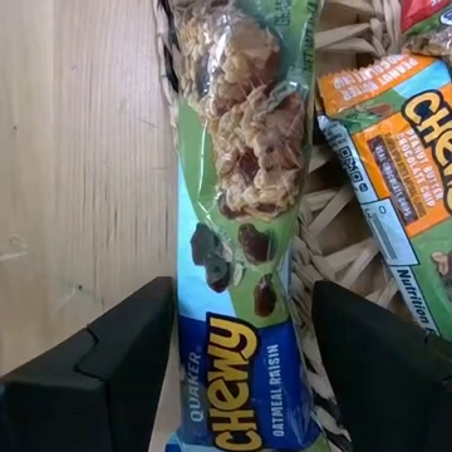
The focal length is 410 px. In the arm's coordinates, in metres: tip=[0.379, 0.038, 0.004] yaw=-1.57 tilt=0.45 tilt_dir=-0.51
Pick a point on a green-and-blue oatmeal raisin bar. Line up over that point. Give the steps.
Green-and-blue oatmeal raisin bar: at (236, 188)
Spot straight below the gripper: (251, 300)
Offset right in the picture ≈ -0.010 m
Offset up in the picture ≈ 0.027 m
Picture right, in the arm's axes = (cos(yaw), sin(yaw)) = (cos(-1.57), sin(-1.57)) = (0.001, -1.000)
Picture up, in the arm's axes = (-sin(yaw), cos(yaw)) = (1.000, 0.001)
Move = offset right * picture right + offset up * picture up = -0.010 * (0.001, -1.000) + 0.027 * (1.000, 0.001) = (0.027, 0.010) m
Target = tip + move = (0.379, 0.038) + (0.027, 0.010) = (0.406, 0.048) m
Length of the move = sqrt(0.027^2 + 0.010^2) = 0.029 m
Lined up to begin with (within 0.02 m)? 0.029 >= 0.02, so no
